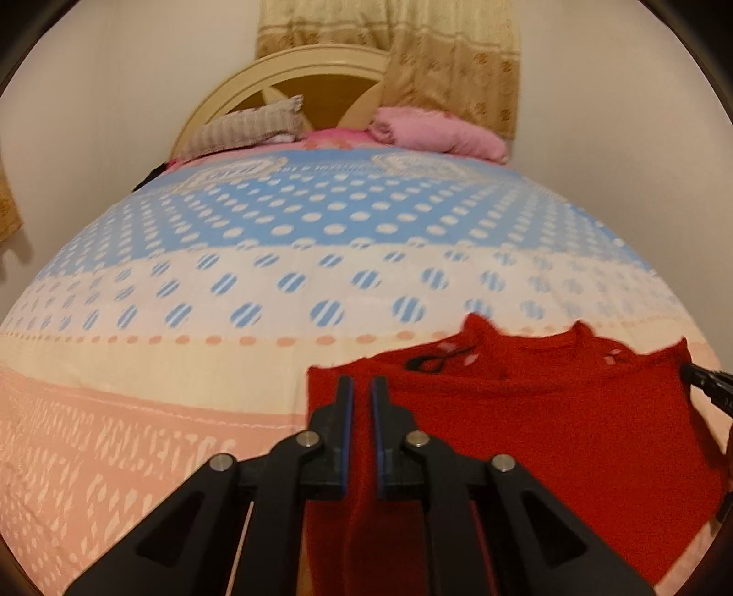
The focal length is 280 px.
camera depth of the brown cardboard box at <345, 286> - No brown cardboard box in view.
